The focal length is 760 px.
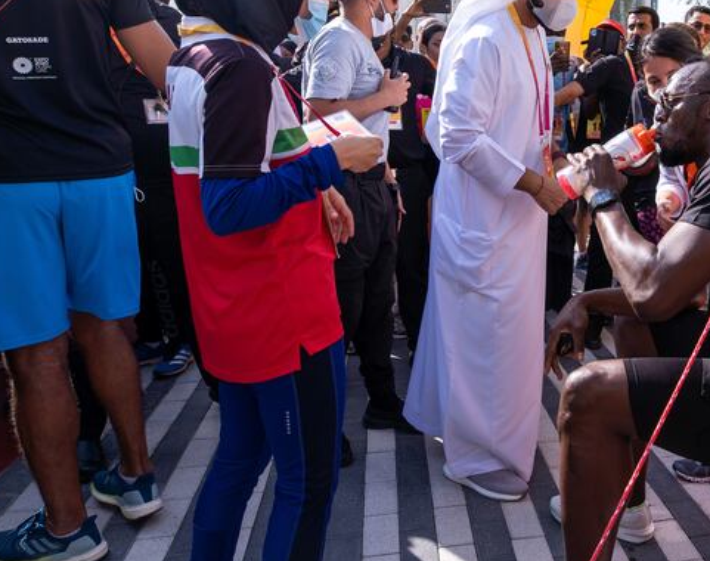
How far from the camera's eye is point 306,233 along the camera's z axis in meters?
1.83

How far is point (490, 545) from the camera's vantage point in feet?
8.52

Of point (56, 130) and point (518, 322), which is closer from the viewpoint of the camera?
point (56, 130)

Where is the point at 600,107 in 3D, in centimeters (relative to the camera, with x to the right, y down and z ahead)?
(169, -120, 504)

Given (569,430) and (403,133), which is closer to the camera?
(569,430)

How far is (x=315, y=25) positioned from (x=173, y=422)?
303cm

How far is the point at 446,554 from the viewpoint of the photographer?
2.57 metres

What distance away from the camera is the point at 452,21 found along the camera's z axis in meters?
2.97

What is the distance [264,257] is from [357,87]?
1625mm

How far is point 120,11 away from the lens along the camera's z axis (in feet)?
8.17

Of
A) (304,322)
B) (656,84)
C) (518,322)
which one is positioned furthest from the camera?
(656,84)

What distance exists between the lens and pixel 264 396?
1831 millimetres

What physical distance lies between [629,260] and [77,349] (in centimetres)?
212

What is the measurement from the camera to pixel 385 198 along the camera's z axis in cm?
322

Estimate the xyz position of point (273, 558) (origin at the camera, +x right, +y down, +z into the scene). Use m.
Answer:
(-0.18, 0.64, 1.85)

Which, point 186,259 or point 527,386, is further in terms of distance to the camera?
point 527,386

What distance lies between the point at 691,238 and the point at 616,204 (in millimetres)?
394

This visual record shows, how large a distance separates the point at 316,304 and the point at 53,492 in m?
1.27

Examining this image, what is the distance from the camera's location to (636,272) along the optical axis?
6.34 ft

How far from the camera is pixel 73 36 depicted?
2.37 m

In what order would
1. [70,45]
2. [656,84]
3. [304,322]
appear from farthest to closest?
[656,84]
[70,45]
[304,322]

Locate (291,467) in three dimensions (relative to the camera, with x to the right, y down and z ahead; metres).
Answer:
(-0.14, 0.43, 1.84)

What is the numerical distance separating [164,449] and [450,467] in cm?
124
